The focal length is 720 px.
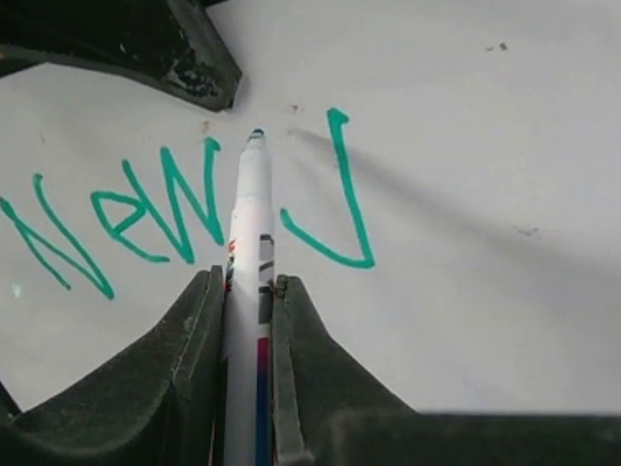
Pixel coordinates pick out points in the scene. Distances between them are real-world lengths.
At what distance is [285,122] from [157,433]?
128mm

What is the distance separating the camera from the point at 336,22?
0.170 metres

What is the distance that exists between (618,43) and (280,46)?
0.256 feet

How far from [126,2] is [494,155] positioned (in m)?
0.098

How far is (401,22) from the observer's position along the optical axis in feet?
0.545

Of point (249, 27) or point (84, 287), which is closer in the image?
point (249, 27)

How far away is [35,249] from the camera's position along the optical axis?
0.766 feet

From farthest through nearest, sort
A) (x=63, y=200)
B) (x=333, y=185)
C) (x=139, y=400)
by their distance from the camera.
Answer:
(x=63, y=200) → (x=333, y=185) → (x=139, y=400)

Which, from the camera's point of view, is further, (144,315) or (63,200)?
(144,315)

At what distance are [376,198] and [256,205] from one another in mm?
48

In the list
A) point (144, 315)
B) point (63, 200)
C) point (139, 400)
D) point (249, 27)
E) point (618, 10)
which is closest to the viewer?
point (139, 400)

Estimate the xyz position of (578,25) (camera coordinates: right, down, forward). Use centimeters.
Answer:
(5.9, -4.6, 15.9)

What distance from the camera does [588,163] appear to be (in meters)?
0.177

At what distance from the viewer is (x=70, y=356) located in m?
0.261

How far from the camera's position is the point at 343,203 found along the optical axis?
19.8 cm

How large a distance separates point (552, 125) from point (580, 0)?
0.031 meters

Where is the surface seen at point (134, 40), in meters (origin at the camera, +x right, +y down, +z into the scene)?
(-0.044, -0.048, 0.174)

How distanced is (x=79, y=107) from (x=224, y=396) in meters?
0.120

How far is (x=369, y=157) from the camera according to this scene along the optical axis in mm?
189

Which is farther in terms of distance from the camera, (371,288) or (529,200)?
(371,288)

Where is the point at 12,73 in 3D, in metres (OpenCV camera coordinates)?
(-0.086, -0.046, 0.200)

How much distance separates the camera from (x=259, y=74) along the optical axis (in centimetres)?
18.2

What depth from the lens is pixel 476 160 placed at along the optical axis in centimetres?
18.3
